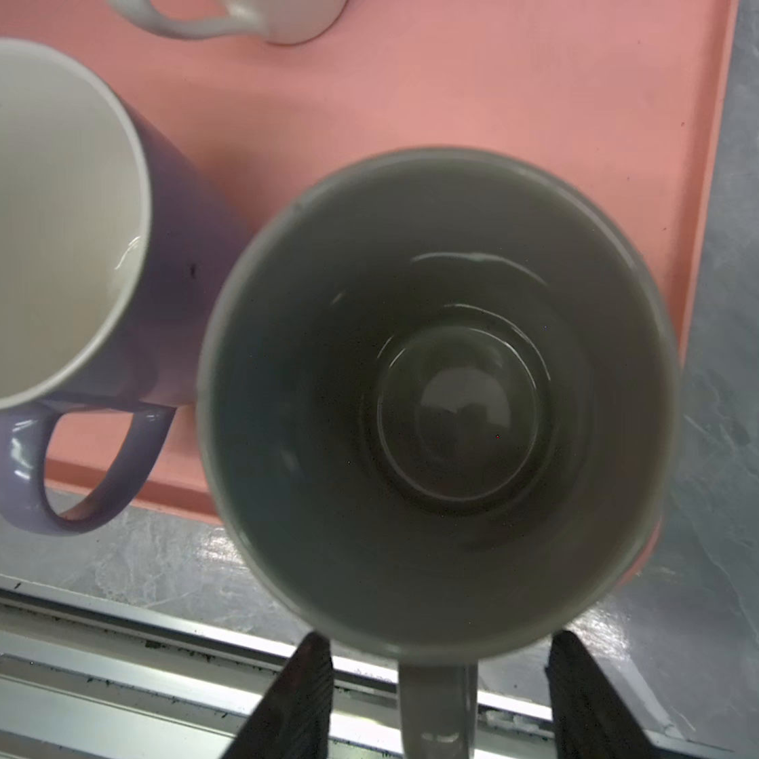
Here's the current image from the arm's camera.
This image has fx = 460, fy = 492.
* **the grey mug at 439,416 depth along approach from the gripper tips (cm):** 9
